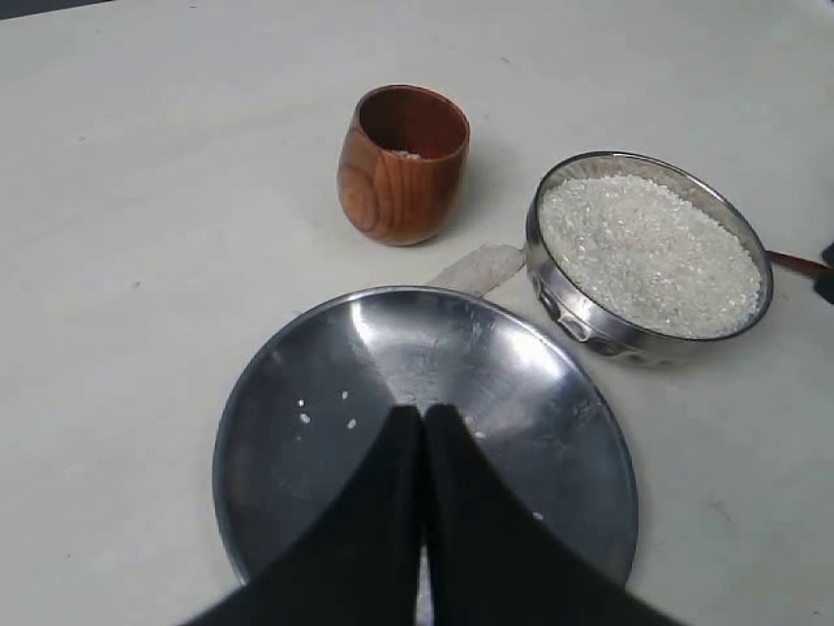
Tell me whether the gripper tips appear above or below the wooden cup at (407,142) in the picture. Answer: Below.
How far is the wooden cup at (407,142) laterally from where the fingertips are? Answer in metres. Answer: 0.007 metres to the left.
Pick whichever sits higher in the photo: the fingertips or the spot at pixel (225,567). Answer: The fingertips.
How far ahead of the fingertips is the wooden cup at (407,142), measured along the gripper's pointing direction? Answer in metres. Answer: 0.315 metres.
